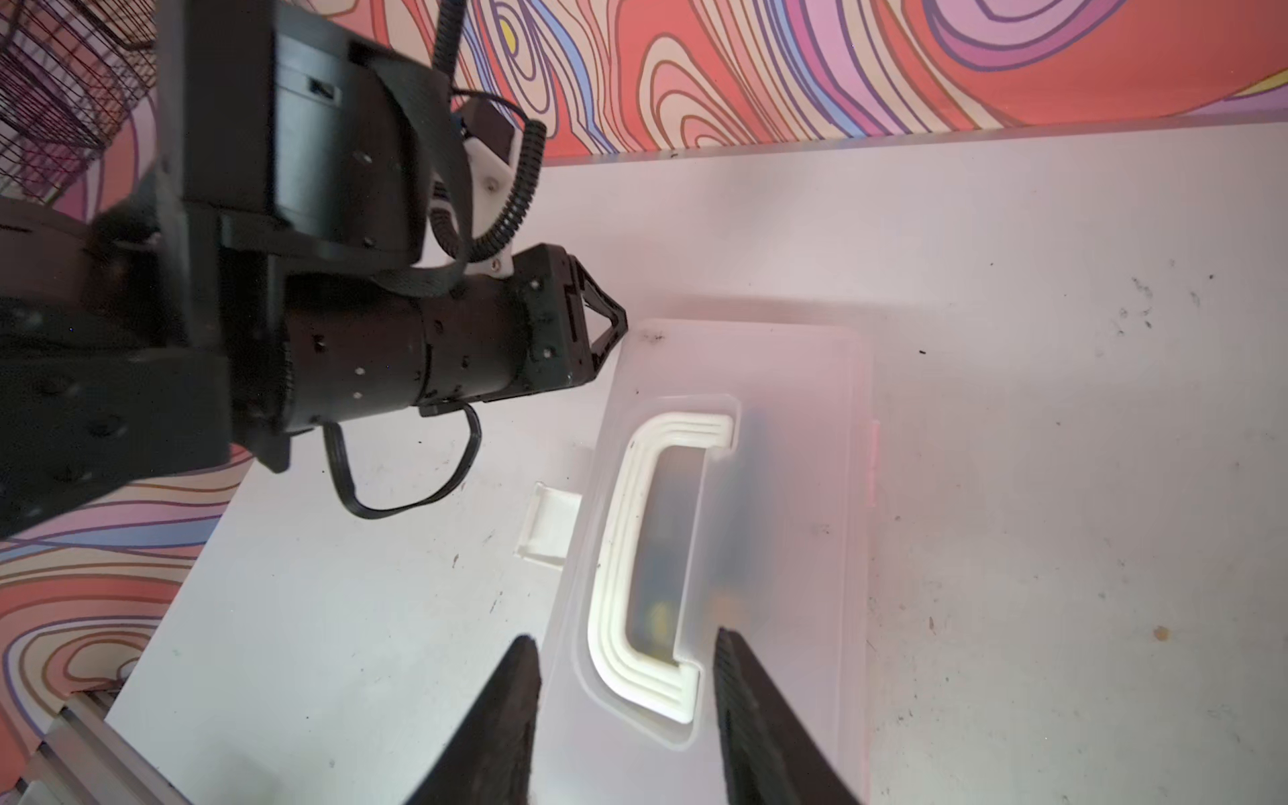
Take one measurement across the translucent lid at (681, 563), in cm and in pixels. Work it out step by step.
Physical span ≈ 14.4 cm
Edge pixels: (566, 562), (866, 566)
Span in pixels = √((866 - 566)² + (566 - 562)²) = 300 px
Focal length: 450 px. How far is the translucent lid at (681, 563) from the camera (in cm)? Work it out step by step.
Depth = focal length × physical span / span in pixels = 450 × 14.4 / 300 = 21.6 cm
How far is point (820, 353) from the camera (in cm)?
24.5
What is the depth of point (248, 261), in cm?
13.4
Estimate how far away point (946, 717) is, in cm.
25.9
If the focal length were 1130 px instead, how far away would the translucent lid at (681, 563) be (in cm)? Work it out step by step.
Depth = focal length × physical span / span in pixels = 1130 × 14.4 / 300 = 54.2 cm
